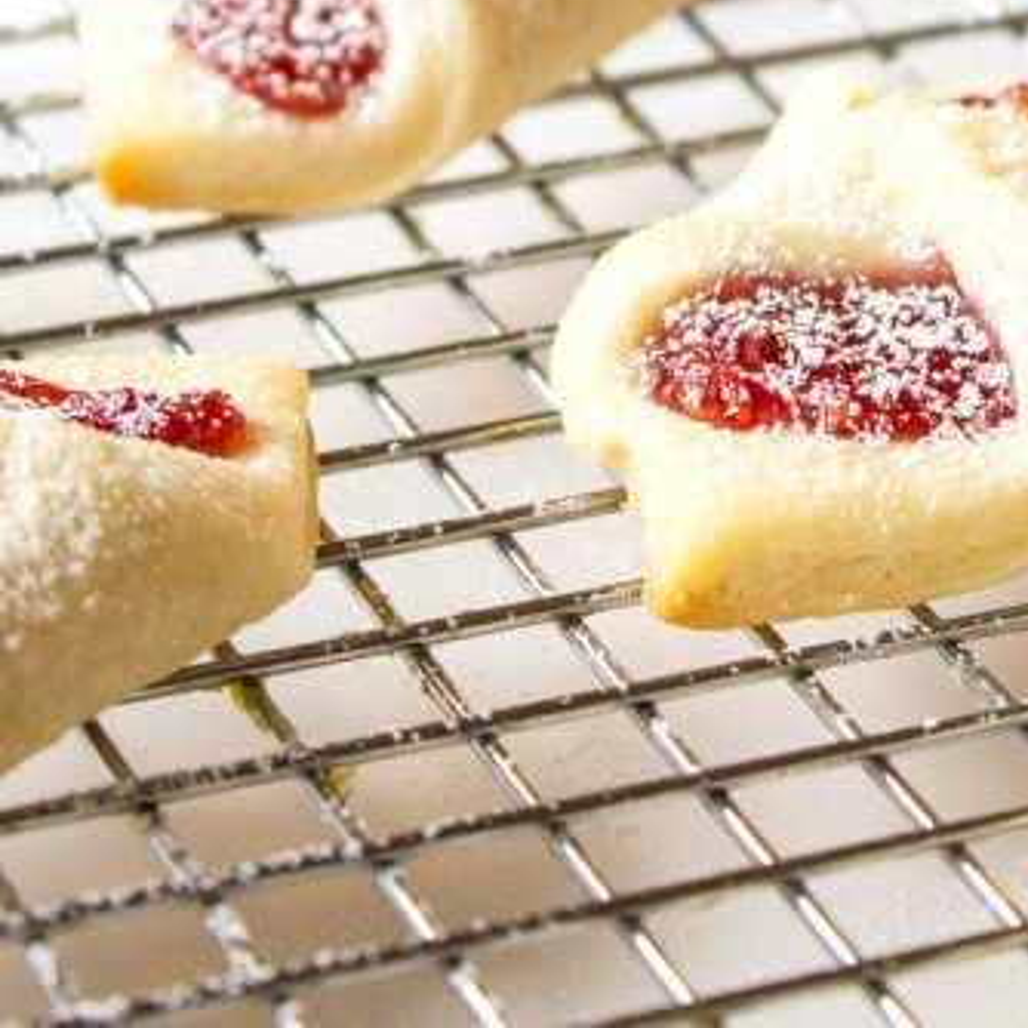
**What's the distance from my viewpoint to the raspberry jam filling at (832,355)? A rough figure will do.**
36cm

